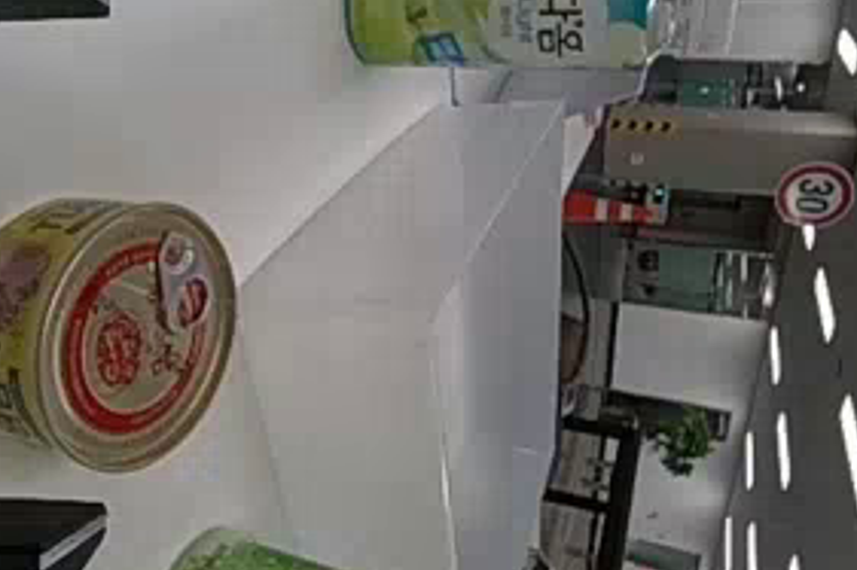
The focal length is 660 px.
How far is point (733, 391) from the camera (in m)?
8.083
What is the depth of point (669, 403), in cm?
833.1
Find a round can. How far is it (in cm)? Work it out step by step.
Pixel: (93, 324)
Edge pixels: (49, 445), (139, 205)
Size in the image = sqrt((139 - 49)^2 + (445 - 205)^2) = 256 px
Actual size: about 6.6 cm
Depth = focal length * actual size / size in the image = 660 * 6.6 / 256 = 17.0 cm
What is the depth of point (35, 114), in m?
0.179
